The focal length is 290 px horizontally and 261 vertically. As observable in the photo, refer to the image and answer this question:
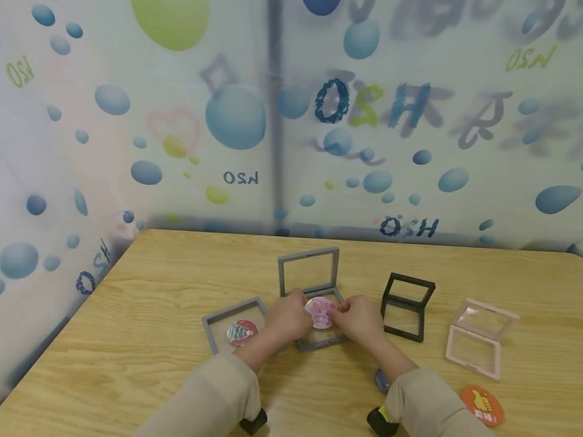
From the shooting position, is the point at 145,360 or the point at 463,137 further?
the point at 463,137

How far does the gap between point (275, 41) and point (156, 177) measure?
399 mm

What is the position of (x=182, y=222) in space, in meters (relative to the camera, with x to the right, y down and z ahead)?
(-0.280, 0.012, 0.724)

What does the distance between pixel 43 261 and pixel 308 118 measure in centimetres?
53.2

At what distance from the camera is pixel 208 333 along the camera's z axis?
0.459 m

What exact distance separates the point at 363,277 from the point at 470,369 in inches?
8.70

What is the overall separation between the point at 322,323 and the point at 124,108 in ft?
1.883

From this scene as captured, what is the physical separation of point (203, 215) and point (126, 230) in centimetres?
17.8

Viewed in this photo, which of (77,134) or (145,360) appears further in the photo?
(77,134)

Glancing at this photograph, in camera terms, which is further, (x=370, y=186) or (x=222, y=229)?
(x=222, y=229)

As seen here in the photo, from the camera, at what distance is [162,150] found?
604mm

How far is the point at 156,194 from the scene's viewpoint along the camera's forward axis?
2.190 feet

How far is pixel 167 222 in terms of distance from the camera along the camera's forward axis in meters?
0.724

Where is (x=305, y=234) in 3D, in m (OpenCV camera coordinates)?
(0.034, 0.044, 0.731)

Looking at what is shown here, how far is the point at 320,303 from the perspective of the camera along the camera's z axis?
504mm

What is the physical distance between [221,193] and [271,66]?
0.310m

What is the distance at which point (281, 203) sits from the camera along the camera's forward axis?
0.678m

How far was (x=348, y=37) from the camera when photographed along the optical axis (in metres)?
0.474

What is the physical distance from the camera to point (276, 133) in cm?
56.3

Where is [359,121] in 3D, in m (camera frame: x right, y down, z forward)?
(0.127, -0.202, 0.552)

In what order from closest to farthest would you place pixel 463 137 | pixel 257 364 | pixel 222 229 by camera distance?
1. pixel 257 364
2. pixel 463 137
3. pixel 222 229

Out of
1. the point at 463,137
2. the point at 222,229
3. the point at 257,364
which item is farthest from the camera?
the point at 222,229

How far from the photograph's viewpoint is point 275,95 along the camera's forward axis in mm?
514
